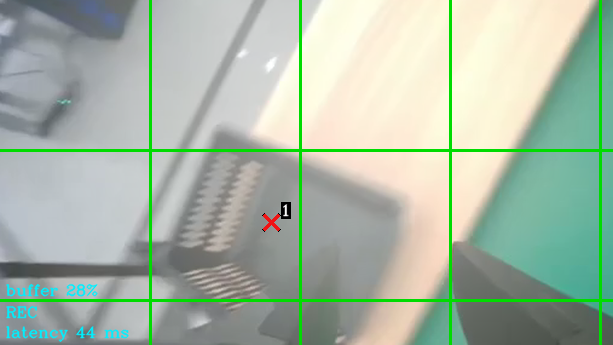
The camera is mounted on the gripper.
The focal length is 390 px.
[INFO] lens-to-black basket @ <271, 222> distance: 0.306 m.
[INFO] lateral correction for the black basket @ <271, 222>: 0.080 m to the left.
